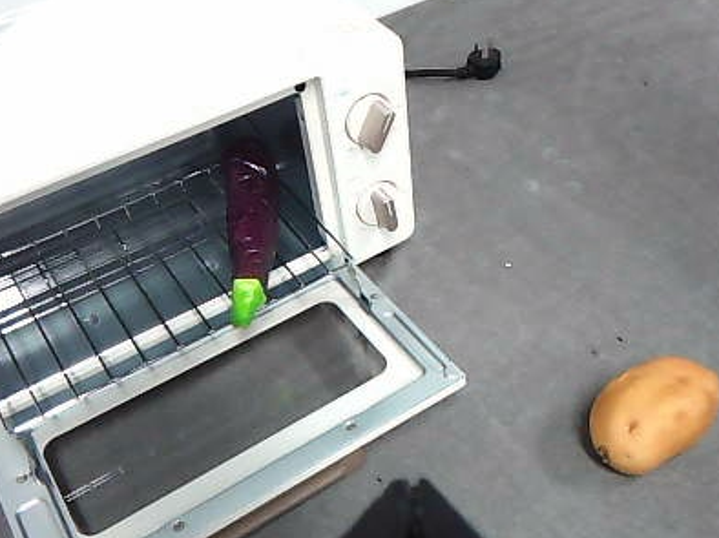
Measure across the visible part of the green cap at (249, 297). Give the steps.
Actual size ≈ 3.0 cm
Opposite edges: (249, 278), (249, 323)
Size in pixels = 323 − 278 = 45 px
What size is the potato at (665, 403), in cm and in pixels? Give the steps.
Actual size ≈ 9.0 cm
Opposite edges: (595, 446), (714, 374)
Size in pixels = √((714 − 595)² + (446 − 374)²) = 139 px
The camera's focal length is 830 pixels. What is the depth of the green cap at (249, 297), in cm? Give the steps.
Distance = focal length × actual size ÷ size in pixels = 830 × 3.0 ÷ 45 = 55.3 cm
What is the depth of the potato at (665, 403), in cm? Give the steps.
Distance = focal length × actual size ÷ size in pixels = 830 × 9.0 ÷ 139 = 53.7 cm
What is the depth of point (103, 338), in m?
0.604
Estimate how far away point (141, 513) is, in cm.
50.2
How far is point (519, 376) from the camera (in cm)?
61.0
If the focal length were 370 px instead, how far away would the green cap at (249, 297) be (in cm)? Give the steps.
Distance = focal length × actual size ÷ size in pixels = 370 × 3.0 ÷ 45 = 24.7 cm
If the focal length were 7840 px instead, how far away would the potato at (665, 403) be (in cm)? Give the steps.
Distance = focal length × actual size ÷ size in pixels = 7840 × 9.0 ÷ 139 = 507.6 cm
